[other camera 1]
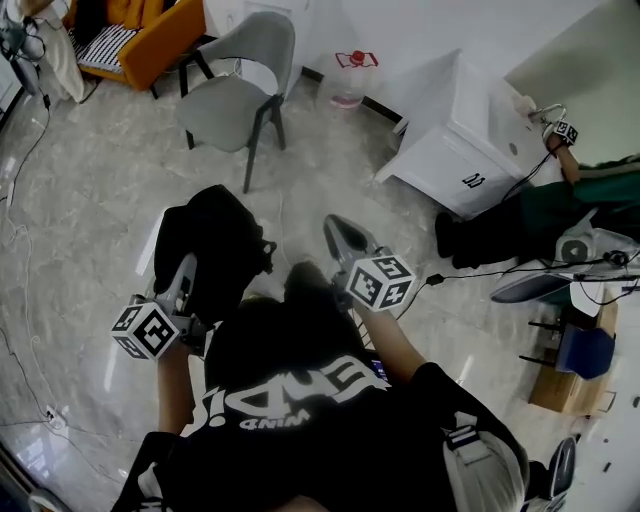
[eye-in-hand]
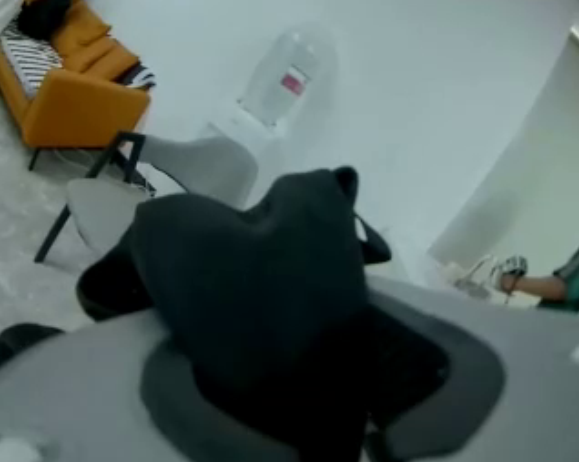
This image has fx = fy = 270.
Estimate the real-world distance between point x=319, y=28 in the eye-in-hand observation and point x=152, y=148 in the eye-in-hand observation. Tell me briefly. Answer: Just about 967 mm.
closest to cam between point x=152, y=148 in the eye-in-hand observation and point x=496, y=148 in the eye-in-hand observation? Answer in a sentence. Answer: Pretty sure it's point x=152, y=148 in the eye-in-hand observation.
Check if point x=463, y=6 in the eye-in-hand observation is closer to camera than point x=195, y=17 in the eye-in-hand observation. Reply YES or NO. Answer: YES
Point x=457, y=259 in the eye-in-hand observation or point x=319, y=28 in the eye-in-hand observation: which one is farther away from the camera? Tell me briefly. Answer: Point x=457, y=259 in the eye-in-hand observation, by depth.
